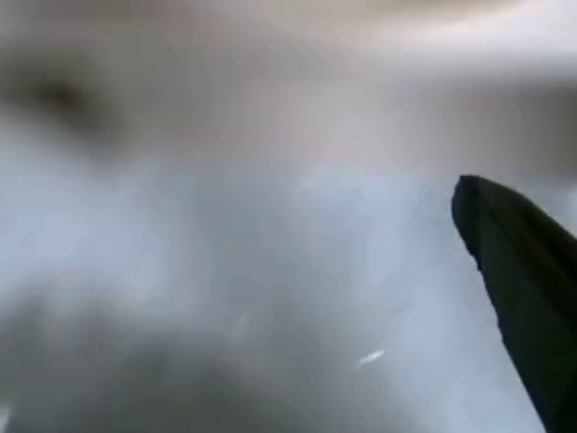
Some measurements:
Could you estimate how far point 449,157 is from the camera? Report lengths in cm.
49.9 cm
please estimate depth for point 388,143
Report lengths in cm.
49.4 cm
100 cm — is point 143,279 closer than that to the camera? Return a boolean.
true
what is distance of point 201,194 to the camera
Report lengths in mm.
625 mm
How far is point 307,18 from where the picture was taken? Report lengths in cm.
22.2 cm
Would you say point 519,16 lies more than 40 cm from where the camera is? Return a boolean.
false
